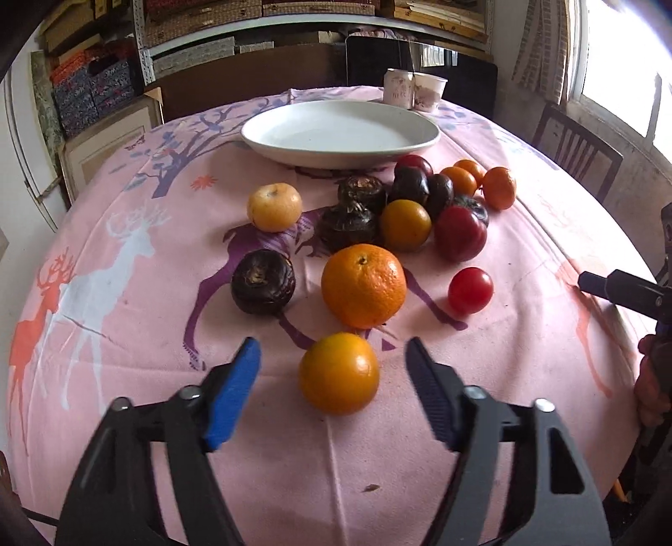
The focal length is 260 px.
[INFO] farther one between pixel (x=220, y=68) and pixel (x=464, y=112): pixel (x=220, y=68)
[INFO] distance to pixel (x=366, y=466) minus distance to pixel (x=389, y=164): -140mm
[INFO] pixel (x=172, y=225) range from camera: 210mm
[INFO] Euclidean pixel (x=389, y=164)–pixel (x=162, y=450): 295mm
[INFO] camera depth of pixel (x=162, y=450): 95mm
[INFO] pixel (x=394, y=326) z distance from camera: 148mm
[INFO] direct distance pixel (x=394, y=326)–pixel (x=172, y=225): 214mm
